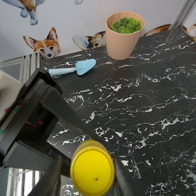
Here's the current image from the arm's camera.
What's the left-right separation from the fingertips to the yellow lid located at x=92, y=170? Use cm.
0.3 cm right
